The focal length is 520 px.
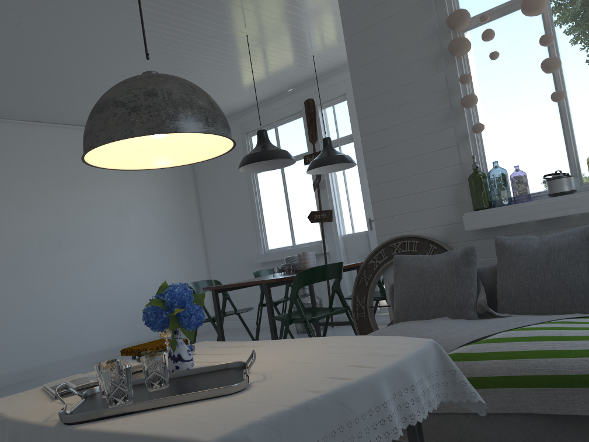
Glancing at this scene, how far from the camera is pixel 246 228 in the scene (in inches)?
353

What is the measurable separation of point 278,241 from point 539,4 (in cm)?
574

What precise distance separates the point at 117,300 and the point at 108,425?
7.21 meters

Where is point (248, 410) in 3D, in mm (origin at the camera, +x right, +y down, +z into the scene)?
(-123, 505, 1369)

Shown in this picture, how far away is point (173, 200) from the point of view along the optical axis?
9374 millimetres

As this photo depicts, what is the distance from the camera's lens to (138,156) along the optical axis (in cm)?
232

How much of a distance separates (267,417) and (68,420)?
0.63 metres

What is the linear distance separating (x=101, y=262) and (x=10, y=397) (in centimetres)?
640

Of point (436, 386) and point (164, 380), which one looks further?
point (436, 386)

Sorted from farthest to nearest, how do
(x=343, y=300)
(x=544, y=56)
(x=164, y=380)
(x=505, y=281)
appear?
(x=343, y=300)
(x=544, y=56)
(x=505, y=281)
(x=164, y=380)

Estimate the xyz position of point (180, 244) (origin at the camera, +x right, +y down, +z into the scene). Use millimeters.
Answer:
(-2053, 422, 9330)

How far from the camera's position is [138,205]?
28.9 feet

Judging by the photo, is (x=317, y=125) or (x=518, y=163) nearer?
(x=518, y=163)

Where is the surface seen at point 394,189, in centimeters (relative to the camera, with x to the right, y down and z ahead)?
(84, -27, 437)

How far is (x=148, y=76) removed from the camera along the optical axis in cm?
193

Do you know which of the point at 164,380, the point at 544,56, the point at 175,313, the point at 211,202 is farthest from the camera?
the point at 211,202

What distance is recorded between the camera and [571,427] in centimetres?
222

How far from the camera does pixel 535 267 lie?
313cm

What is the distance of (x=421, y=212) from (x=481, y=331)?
1581 millimetres

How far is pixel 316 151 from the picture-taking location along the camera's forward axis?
7.86 m

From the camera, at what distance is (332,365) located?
5.79ft

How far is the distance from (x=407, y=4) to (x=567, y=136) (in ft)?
5.42
